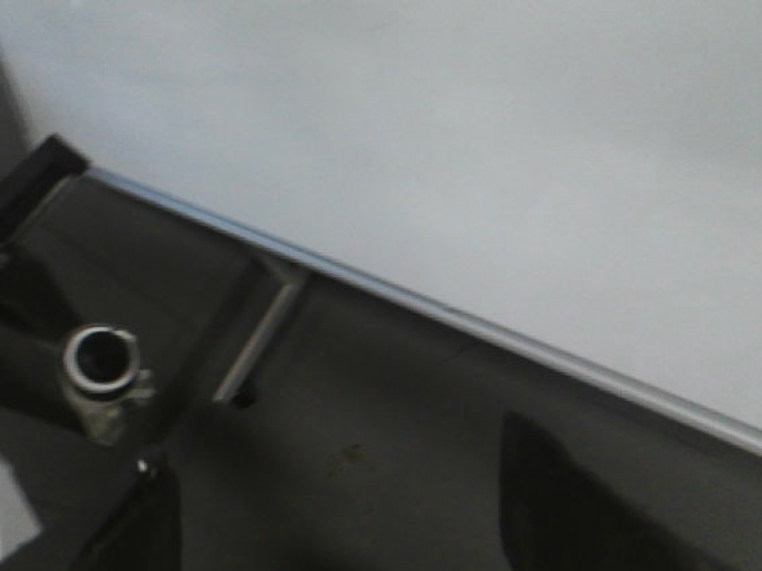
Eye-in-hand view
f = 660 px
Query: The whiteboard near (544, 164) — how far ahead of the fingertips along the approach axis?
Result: ~0.277 m
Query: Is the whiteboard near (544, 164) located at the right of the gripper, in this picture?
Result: yes
